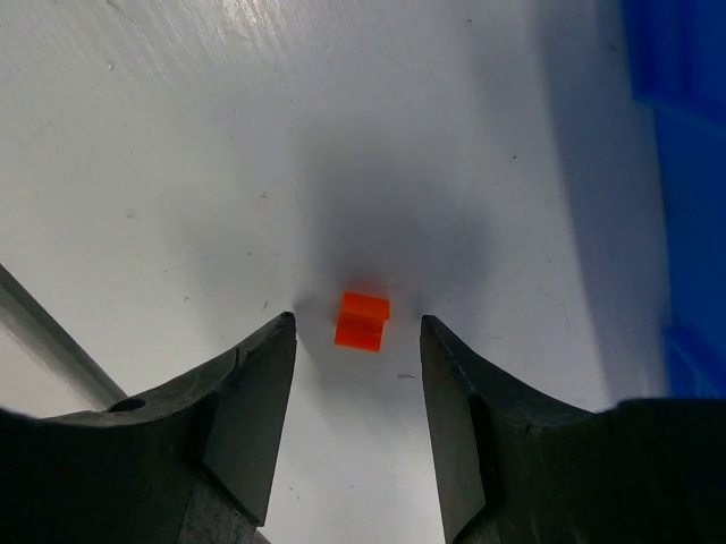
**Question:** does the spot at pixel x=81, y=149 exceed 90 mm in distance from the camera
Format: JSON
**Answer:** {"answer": true}

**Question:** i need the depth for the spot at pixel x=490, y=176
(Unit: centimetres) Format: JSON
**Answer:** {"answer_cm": 12.7}

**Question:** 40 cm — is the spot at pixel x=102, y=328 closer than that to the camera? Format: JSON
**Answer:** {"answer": true}

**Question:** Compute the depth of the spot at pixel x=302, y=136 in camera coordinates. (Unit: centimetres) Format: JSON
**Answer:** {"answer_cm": 12.3}

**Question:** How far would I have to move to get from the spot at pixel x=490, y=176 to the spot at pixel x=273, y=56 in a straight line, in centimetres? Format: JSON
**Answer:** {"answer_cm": 6.7}

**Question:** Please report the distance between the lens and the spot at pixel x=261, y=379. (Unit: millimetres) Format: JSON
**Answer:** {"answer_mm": 107}

